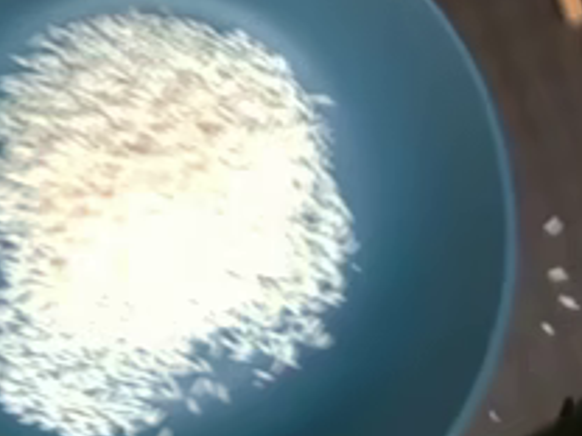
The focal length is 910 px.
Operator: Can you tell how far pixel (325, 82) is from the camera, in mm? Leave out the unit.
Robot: 310
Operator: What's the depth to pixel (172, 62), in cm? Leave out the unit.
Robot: 29.4
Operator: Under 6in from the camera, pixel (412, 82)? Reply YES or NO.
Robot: NO
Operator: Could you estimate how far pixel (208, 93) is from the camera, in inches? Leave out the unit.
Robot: 11.8
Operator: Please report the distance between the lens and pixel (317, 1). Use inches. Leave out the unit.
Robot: 11.4
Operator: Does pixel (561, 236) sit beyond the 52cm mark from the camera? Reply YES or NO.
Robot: NO
